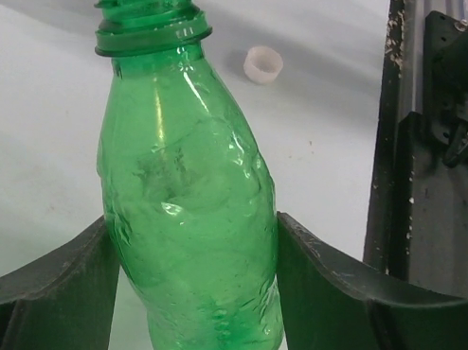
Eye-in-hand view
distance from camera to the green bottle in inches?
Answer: 4.2 inches
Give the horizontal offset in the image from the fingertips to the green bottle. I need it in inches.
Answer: left: 0.1 inches
